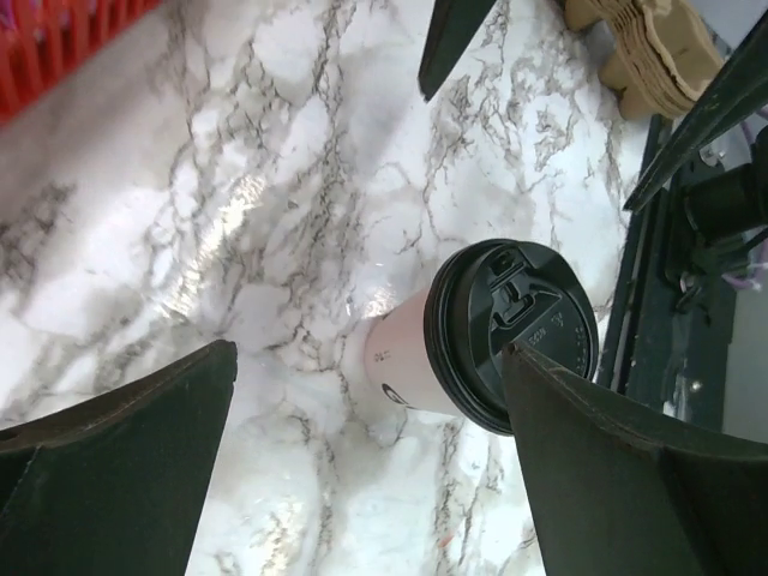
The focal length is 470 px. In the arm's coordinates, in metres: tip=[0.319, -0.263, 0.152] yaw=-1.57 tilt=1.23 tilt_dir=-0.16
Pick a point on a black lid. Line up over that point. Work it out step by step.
Black lid: at (499, 293)
Spot straight below the gripper: (275, 394)
Error right in the picture ≈ 0.067 m
Error up in the picture ≈ 0.034 m
Picture right, in the arm's axes = (cos(yaw), sin(yaw)) = (cos(-1.57), sin(-1.57)) = (0.001, -1.000)
Picture up, in the arm's axes = (-sin(yaw), cos(yaw)) = (1.000, 0.001)
Move = error right × picture right + error up × picture up = 0.067 × (0.001, -1.000) + 0.034 × (1.000, 0.001) = (0.034, -0.067) m
Target = tip + move = (0.319, -0.263) + (0.034, -0.067) = (0.353, -0.330) m
Length of the move = √(0.034² + (-0.067)²) = 0.075 m
Lined up before moving (within 0.02 m)? 0.075 ≥ 0.02, so no
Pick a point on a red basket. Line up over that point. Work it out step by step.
Red basket: at (49, 36)
Spot straight below the gripper: (275, 394)
Error right in the picture ≈ -0.127 m
Error up in the picture ≈ 0.148 m
Picture right, in the arm's axes = (cos(yaw), sin(yaw)) = (cos(-1.57), sin(-1.57)) = (0.001, -1.000)
Picture up, in the arm's axes = (-sin(yaw), cos(yaw)) = (1.000, 0.001)
Move = error right × picture right + error up × picture up = -0.127 × (0.001, -1.000) + 0.148 × (1.000, 0.001) = (0.148, 0.127) m
Target = tip + move = (0.319, -0.263) + (0.148, 0.127) = (0.467, -0.136) m
Length of the move = √(0.148² + 0.127²) = 0.195 m
Lined up before moving (within 0.02 m)? 0.195 ≥ 0.02, so no
